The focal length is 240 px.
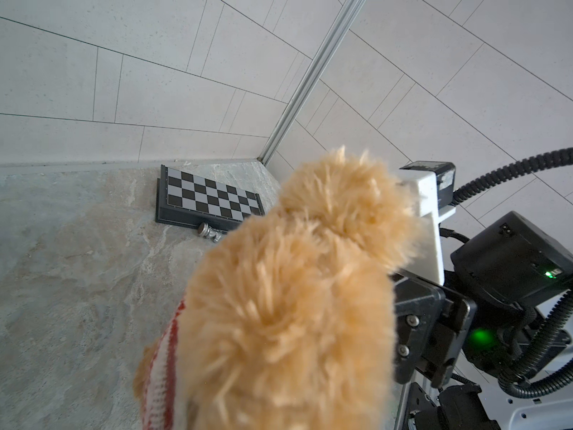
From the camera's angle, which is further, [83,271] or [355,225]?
[83,271]

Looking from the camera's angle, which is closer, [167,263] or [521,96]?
[167,263]

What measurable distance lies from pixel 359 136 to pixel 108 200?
0.671 m

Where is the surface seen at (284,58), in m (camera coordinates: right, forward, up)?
(-0.009, 0.669, 0.390)

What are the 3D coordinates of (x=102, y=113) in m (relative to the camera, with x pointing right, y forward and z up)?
(-0.344, 0.431, 0.177)

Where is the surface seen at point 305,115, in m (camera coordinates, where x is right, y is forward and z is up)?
(0.059, 0.832, 0.310)

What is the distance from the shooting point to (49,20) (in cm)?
31.0

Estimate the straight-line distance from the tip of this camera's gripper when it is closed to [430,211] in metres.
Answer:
0.149

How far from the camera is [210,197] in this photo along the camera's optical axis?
1.738 feet

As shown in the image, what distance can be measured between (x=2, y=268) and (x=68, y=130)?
247 mm

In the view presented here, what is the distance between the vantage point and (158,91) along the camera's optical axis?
0.481 meters

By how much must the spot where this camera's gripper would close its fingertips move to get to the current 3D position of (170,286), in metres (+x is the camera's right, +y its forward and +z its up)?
(-0.187, 0.292, -0.056)

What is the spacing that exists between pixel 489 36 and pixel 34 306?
94.3 centimetres

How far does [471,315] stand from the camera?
17.3cm

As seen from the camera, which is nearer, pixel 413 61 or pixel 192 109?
pixel 192 109

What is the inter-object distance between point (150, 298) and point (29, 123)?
0.329m

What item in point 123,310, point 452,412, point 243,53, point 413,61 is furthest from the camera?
point 413,61

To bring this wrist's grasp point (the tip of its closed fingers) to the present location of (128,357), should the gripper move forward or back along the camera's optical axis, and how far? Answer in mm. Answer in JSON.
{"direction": "forward", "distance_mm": 195}

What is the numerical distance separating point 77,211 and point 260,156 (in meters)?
0.631

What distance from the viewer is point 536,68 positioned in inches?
22.22

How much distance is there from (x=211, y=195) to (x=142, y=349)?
31.6 cm

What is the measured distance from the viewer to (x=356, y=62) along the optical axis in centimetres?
72.8

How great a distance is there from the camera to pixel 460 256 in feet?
0.735

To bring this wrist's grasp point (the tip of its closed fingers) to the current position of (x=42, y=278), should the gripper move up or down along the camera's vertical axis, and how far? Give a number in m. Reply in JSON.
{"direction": "down", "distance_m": 0.022}

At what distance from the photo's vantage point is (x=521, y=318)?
0.657 feet

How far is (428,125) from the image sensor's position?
2.195 feet

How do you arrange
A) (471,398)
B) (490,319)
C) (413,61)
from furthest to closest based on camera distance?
(413,61)
(471,398)
(490,319)
